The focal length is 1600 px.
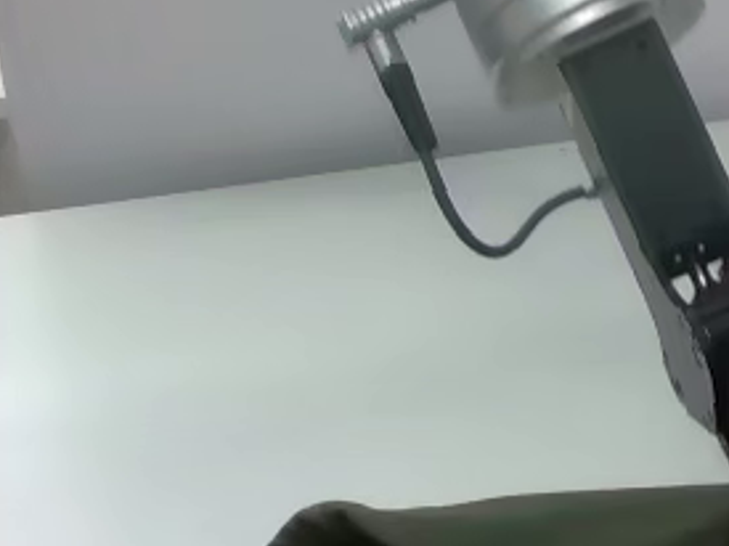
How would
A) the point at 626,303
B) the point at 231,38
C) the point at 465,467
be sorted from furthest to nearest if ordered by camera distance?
the point at 231,38 > the point at 626,303 > the point at 465,467

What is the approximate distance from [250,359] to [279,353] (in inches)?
0.48

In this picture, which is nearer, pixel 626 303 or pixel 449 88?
pixel 626 303

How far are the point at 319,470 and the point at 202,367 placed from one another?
103 millimetres

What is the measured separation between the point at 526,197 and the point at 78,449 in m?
0.280

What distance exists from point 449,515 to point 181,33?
41.1cm

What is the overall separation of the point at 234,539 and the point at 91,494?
0.066 m

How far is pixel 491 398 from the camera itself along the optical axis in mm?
593

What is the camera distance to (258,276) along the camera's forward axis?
0.722m

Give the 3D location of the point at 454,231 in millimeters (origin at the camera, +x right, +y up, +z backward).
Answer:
(41, 19, -737)

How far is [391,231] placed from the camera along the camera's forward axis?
0.757m

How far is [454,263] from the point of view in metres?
0.716

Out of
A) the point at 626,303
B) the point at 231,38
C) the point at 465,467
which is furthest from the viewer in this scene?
the point at 231,38

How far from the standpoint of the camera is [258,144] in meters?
0.866

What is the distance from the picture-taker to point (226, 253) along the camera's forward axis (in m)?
0.752

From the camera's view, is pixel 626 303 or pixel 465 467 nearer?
pixel 465 467

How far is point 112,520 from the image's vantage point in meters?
0.544

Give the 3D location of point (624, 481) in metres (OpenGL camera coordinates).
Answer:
(0.086, -0.069, -0.528)

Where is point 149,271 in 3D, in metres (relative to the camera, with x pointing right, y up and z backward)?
(-0.099, 0.001, -0.740)

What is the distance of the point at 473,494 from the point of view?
1.747 feet

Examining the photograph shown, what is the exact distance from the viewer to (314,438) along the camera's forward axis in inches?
22.88

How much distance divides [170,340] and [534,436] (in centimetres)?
17.9
